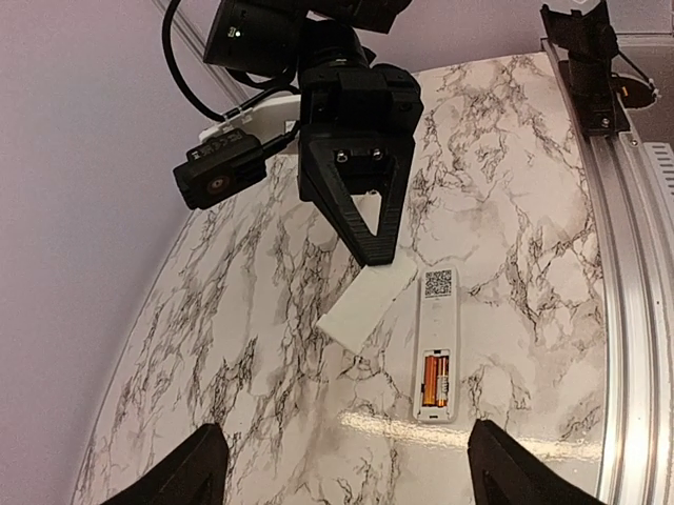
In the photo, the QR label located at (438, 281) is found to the right of the gripper.
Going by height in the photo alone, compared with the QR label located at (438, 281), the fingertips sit lower.
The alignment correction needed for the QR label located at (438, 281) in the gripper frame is 3.5 inches right and 2.6 inches down.
